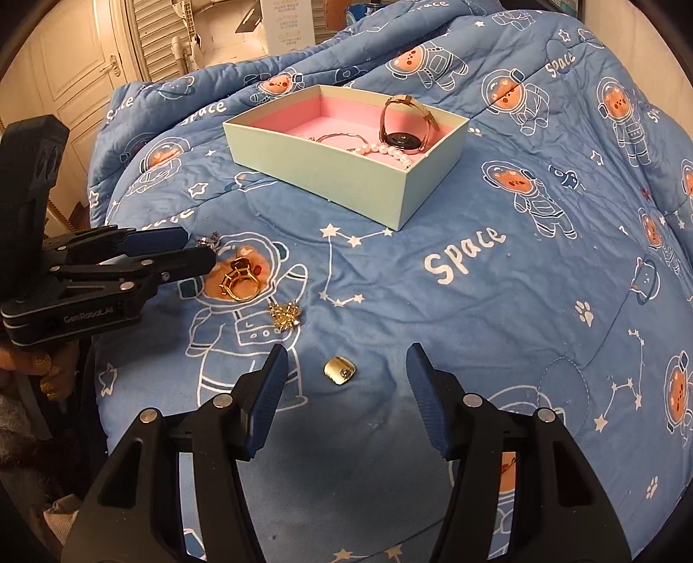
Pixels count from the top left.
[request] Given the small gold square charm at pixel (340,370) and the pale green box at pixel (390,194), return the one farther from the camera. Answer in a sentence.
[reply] My answer is the pale green box.
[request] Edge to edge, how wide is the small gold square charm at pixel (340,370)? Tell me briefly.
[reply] Around 1.4 centimeters across.
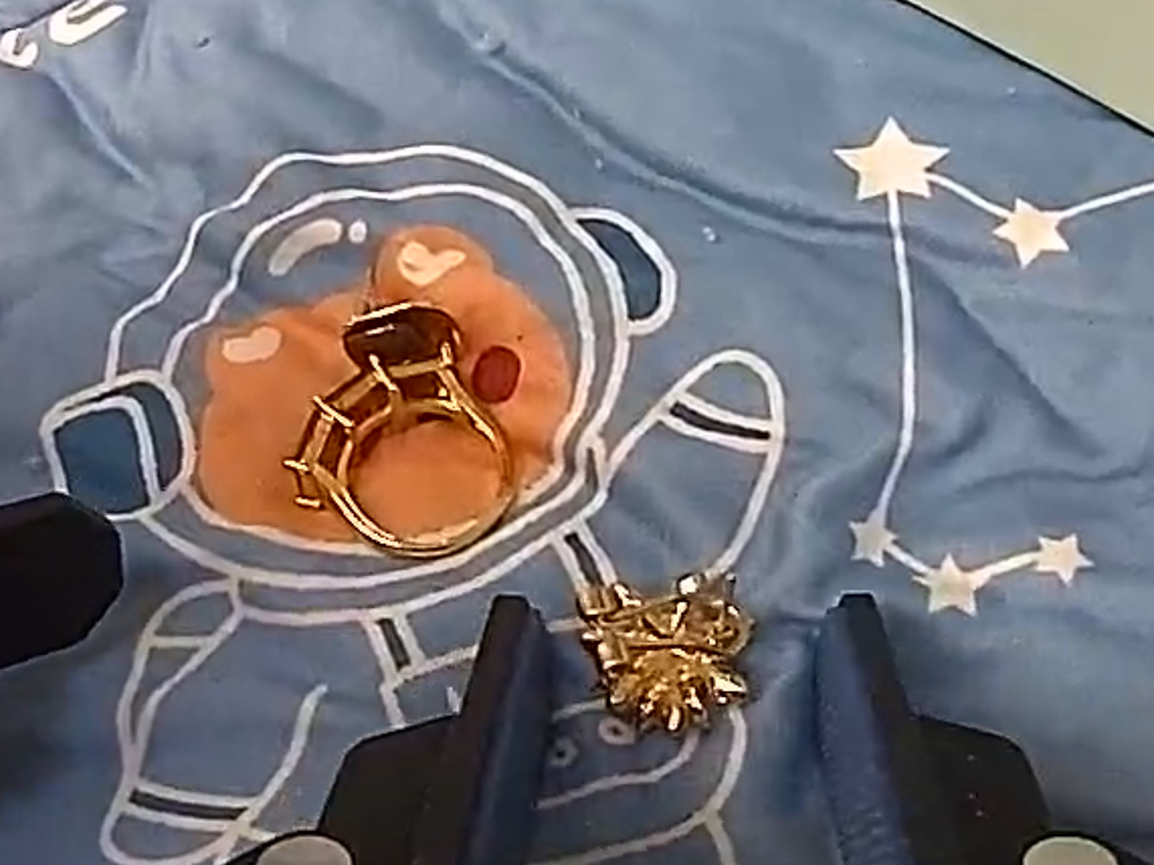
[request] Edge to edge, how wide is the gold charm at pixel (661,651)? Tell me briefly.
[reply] Around 1.5 centimeters across.
